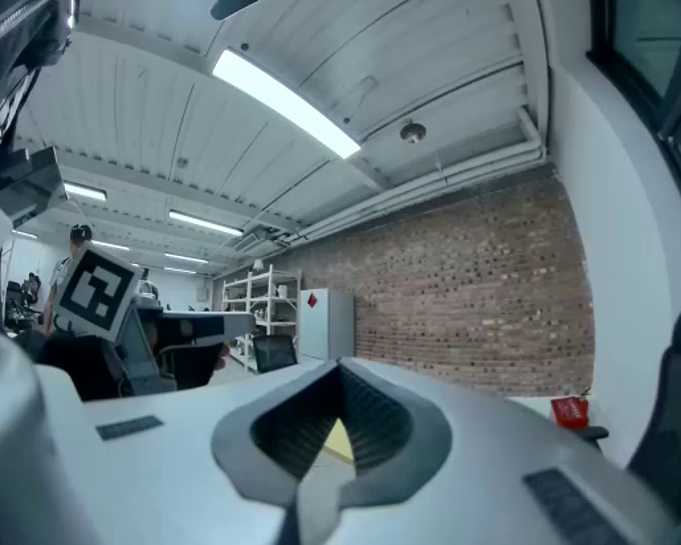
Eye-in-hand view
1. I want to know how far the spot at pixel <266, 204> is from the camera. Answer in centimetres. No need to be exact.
~292 centimetres
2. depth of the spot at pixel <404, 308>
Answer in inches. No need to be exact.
~88 inches
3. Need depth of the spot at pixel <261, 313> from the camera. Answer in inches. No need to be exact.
~134 inches
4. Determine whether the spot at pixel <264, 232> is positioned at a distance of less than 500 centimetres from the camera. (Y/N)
Y
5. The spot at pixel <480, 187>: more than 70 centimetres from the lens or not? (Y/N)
Y
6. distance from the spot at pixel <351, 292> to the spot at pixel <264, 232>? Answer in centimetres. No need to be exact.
~201 centimetres
